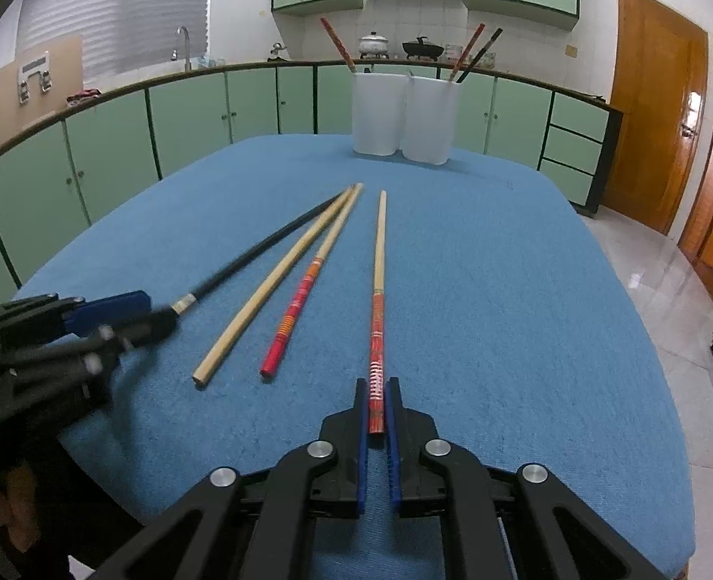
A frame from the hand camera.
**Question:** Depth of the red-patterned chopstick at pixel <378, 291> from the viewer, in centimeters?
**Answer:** Somewhere near 18.0 centimeters.

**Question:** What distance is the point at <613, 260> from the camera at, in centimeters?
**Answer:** Estimated at 122.6 centimeters.

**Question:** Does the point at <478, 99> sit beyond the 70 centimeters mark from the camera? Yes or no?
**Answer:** yes

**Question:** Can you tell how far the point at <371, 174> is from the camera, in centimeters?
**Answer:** Estimated at 35.6 centimeters.

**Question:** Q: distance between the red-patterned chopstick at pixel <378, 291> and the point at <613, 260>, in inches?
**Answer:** 66.4 inches or so.

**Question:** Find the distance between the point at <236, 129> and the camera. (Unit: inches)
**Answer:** Around 62.3 inches.

